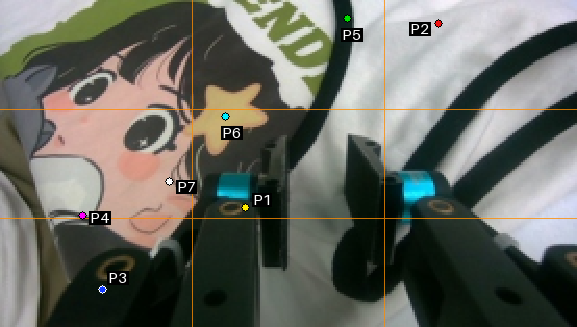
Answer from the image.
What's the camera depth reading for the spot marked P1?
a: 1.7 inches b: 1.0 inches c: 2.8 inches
c
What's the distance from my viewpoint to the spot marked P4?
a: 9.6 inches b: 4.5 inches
b
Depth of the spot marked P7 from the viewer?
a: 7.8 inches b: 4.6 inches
b
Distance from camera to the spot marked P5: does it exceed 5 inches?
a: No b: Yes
b
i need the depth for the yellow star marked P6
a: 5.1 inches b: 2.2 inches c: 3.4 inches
a
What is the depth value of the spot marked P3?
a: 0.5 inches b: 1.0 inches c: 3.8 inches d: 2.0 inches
d
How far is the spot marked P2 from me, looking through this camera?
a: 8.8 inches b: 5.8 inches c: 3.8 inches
b
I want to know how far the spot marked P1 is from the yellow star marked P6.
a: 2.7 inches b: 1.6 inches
a
